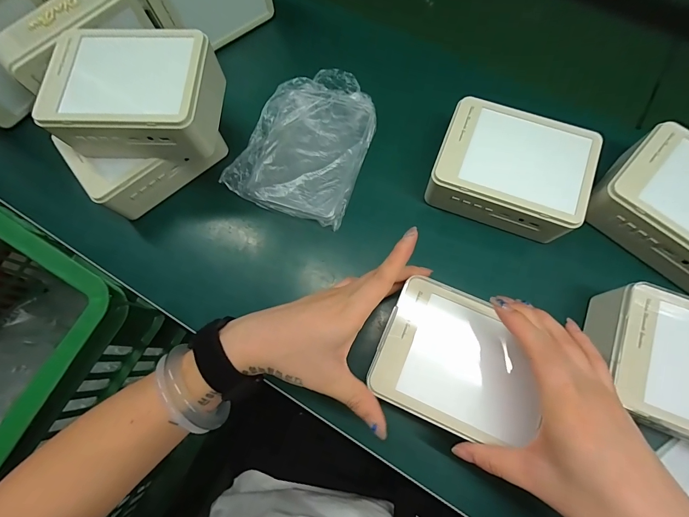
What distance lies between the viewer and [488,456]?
23.8cm

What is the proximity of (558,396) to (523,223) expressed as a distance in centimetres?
17.1

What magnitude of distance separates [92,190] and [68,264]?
0.09 m

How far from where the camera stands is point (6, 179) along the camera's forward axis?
1.293ft

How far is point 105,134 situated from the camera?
29.2 centimetres

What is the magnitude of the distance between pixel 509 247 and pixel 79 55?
0.43 metres

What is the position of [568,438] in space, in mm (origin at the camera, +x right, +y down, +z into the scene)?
(133, 107, 200)

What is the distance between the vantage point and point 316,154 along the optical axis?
37.0 cm

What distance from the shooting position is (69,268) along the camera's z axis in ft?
0.89

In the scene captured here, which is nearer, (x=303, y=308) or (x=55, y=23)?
(x=303, y=308)

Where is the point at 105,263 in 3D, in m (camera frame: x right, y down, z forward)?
(-0.262, 0.006, 0.369)

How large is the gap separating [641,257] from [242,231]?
1.321ft

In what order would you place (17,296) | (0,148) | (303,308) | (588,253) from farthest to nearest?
(17,296)
(0,148)
(588,253)
(303,308)

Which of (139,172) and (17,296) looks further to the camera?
(17,296)

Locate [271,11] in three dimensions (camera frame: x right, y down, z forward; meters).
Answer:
(-0.093, -0.315, 0.428)

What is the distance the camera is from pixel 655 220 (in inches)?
11.65

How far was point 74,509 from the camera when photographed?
0.22 metres

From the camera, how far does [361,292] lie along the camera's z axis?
0.25 m

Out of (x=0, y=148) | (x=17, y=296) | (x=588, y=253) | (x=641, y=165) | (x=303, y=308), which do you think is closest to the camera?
(x=303, y=308)

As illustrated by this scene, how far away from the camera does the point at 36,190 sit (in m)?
0.41

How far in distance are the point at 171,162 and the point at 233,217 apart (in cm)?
8.0

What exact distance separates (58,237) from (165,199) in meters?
0.13

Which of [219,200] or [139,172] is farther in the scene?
[219,200]
